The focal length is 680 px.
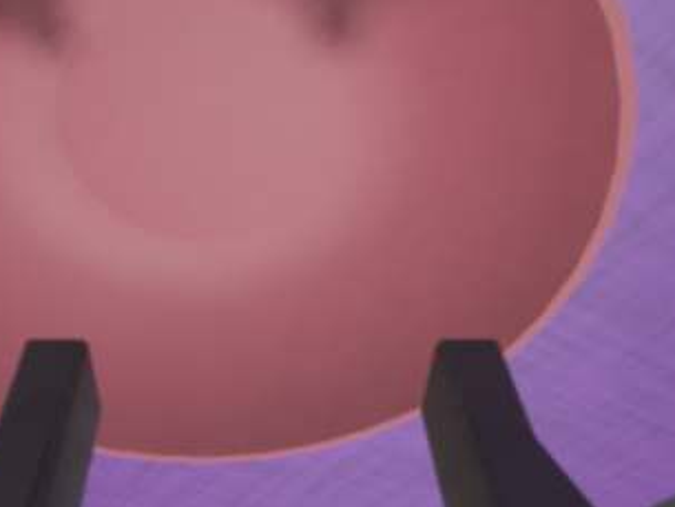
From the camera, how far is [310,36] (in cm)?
16.2

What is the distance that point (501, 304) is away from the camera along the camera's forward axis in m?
0.184

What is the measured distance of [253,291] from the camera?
21.0 centimetres

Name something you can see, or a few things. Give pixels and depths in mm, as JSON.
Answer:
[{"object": "bowl", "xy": [182, 102], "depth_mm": 169}]

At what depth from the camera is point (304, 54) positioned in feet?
0.541

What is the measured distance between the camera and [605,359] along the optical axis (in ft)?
0.875

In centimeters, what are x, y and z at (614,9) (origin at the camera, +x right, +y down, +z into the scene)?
(4.7, -4.2, 12.4)

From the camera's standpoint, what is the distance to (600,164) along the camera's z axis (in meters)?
0.150

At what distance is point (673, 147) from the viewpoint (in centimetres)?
20.4

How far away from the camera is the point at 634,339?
0.260 m
